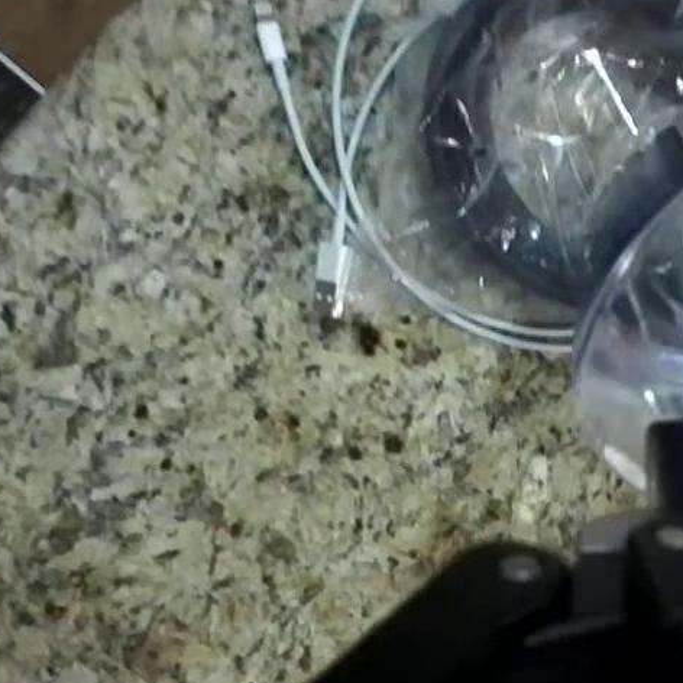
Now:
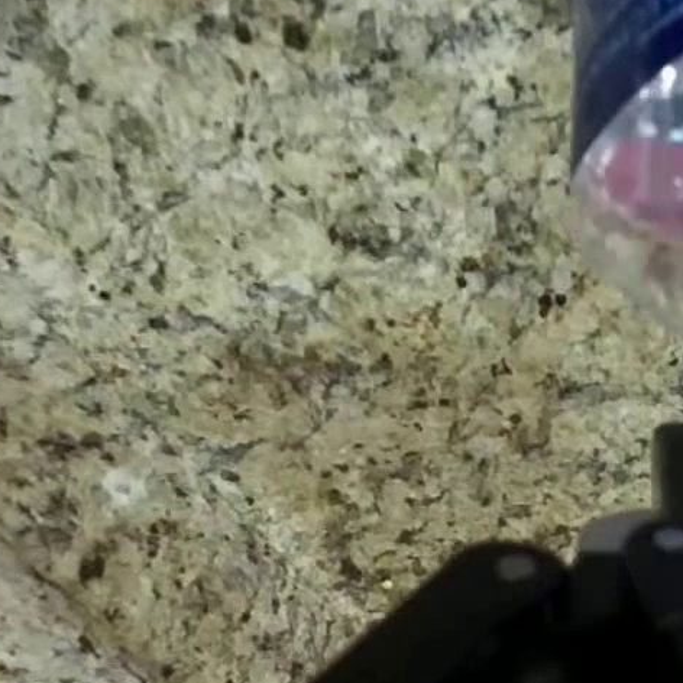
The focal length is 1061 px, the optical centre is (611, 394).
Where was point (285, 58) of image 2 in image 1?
[388, 461]
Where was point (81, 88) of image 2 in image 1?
[234, 527]
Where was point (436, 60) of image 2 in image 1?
[496, 431]
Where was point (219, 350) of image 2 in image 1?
out of view
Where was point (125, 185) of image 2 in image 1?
[273, 592]
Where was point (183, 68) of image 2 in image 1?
[311, 490]
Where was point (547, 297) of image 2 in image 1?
hidden
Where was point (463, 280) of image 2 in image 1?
hidden
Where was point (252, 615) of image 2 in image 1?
out of view
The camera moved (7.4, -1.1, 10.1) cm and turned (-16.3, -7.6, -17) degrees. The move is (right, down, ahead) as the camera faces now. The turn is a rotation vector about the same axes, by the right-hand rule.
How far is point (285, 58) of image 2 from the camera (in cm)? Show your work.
Same point in image 1: (388, 461)
Lens distortion: small
Without the rotation = (388, 461) rotated by (16.3, 7.6, 17) degrees = (561, 112)
Disparity in x = 561 - 285 = 276 px
Pixels from centre = 561 - 611 = -50 px
Depth = (focal length * move right - pixels from centre * move ahead) / disparity = (1061 * 7.4 - (-50) * 10.1) / 276 = (7851.4 - (-505)) / 276 = 8356.4 / 276 = 30.3 cm
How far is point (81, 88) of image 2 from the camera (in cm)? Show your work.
Same point in image 1: (234, 527)
Lens distortion: small
Without the rotation = (234, 527) rotated by (16.3, 7.6, 17) degrees = (402, 134)
Disparity in x = 402 - 81 = 321 px
Pixels from centre = 402 - 611 = -209 px
Depth = (focal length * move right - pixels from centre * move ahead) / disparity = (1061 * 7.4 - (-209) * 10.1) / 321 = (7851.4 - (-2110.9)) / 321 = 9962.3 / 321 = 31.0 cm
